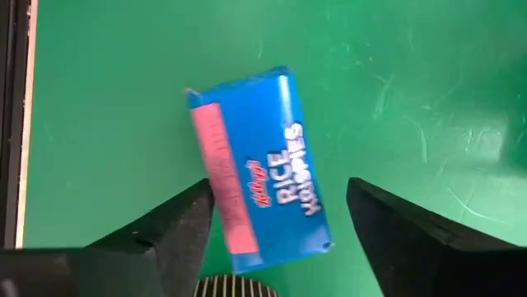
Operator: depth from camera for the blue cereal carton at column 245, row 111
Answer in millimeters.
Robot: 89 millimeters
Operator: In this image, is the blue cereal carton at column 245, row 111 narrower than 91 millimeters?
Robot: yep
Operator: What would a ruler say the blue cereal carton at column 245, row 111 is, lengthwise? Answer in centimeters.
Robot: 6.7 centimeters
